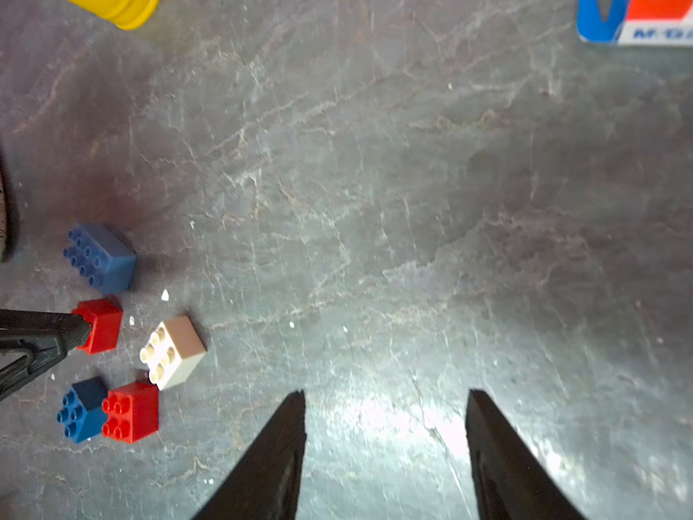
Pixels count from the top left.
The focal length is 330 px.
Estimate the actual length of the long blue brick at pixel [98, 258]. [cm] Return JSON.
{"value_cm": 7.1}
